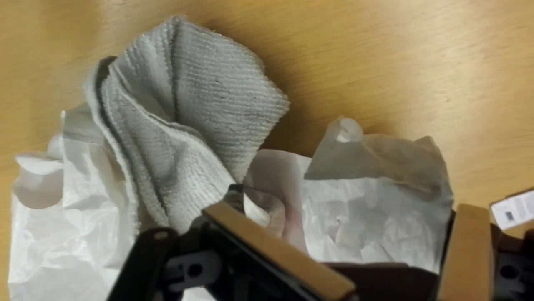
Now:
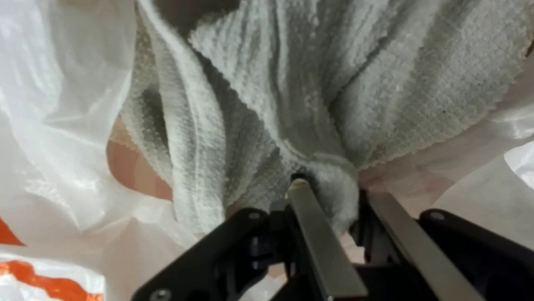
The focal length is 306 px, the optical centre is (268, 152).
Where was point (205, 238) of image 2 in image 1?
on the gripper
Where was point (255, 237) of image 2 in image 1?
on the gripper
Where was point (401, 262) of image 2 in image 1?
on the gripper
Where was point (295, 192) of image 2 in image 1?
on the gripper
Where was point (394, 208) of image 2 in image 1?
on the gripper
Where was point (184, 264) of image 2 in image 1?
on the gripper
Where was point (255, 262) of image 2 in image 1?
on the gripper
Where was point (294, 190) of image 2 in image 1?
on the gripper
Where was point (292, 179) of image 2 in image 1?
on the gripper
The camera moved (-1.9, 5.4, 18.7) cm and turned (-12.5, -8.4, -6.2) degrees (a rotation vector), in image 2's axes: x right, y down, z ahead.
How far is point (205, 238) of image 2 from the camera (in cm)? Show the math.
Same point in image 1: it moves with the camera, so can't triangulate
Depth by eye ≈ 10.2 cm
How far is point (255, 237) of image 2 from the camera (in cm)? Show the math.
Same point in image 1: it moves with the camera, so can't triangulate
Depth by eye ≈ 10.9 cm
